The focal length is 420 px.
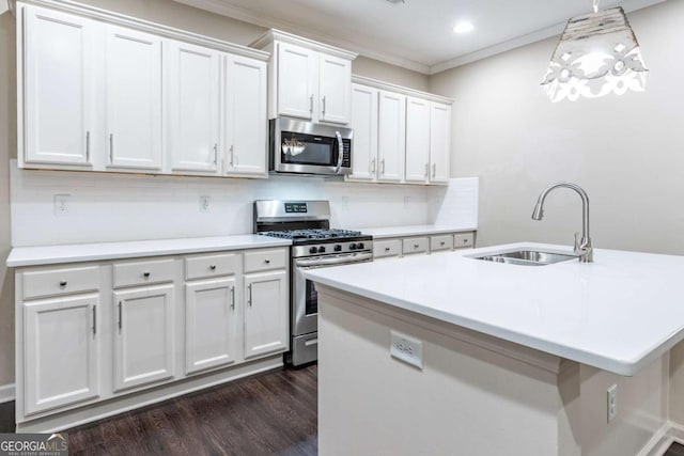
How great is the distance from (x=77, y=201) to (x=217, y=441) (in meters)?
1.79

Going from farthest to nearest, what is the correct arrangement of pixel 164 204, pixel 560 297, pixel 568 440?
pixel 164 204
pixel 560 297
pixel 568 440

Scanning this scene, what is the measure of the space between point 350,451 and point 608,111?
3.42 meters

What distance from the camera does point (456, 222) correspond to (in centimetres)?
476

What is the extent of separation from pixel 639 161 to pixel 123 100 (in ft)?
12.5

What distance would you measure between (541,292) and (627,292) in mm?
292

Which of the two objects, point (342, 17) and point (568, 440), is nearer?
point (568, 440)

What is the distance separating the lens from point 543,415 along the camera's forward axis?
1039mm

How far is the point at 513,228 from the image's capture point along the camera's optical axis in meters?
4.24

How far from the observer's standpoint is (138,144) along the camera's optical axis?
268cm

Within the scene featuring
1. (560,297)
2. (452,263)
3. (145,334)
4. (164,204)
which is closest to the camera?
(560,297)

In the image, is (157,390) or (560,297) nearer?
(560,297)

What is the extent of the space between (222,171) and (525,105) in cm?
297

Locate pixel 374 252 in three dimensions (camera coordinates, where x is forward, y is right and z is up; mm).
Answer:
(3680, 287, -217)

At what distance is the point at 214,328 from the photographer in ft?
8.91

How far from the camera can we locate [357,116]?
3.92 m

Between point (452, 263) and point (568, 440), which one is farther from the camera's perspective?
point (452, 263)

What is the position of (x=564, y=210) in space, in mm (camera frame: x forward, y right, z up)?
(3830, 2045, 157)

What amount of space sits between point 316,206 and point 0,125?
233 cm

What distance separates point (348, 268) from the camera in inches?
73.1

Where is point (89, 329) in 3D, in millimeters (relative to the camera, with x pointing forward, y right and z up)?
(2258, -1367, -549)

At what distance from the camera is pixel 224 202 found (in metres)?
3.39

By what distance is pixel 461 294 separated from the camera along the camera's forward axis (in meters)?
1.38
